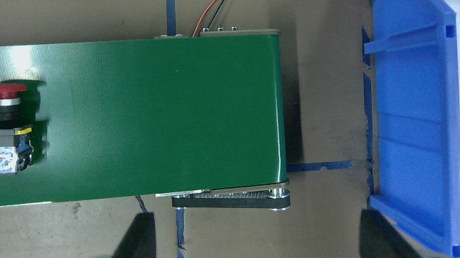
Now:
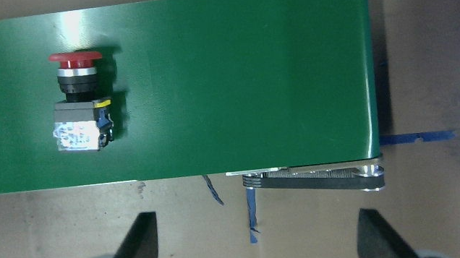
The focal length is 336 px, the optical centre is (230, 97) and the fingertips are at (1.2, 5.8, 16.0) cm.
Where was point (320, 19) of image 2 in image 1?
[240, 68]
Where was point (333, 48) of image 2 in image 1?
[249, 92]
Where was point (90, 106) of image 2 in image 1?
[11, 133]
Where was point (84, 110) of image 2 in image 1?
[5, 137]
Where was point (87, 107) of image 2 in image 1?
[7, 134]
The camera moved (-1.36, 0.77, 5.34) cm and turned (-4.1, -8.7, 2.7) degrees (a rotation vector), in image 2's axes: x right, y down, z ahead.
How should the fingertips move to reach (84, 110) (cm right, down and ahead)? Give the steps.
Match in image 1: (5, 137)
Lens distortion: small
Without the rotation = (5, 137) rotated by (4.1, 8.7, -2.7) degrees = (75, 119)
Disparity in x = 75 - 84 = -9 px, too small to triangulate
Depth ≈ 27.1 cm
Right of the camera = (x - centre x) · depth / focal length = (84 - 230) · 27.1 / 336 = -11.8 cm
Down from the camera = (y - centre y) · depth / focal length = (110 - 97) · 27.1 / 336 = 1.0 cm
From the fingertips = (right, down, depth) - fingertips = (-11.8, 1.0, 27.1) - (1.2, 5.8, 16.0) = (-13.0, -4.8, 11.1) cm
Between the fingers? no
